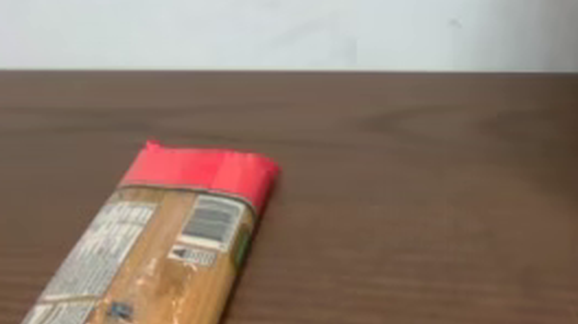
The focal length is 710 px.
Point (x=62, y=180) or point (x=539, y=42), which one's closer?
Point (x=62, y=180) is nearer the lens.
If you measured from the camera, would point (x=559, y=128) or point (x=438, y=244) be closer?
Point (x=438, y=244), by the look of it.
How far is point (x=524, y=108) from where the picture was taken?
About 541 mm from the camera.
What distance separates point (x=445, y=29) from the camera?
Estimated at 599 mm.
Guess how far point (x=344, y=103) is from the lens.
Roughly 571 mm from the viewpoint.
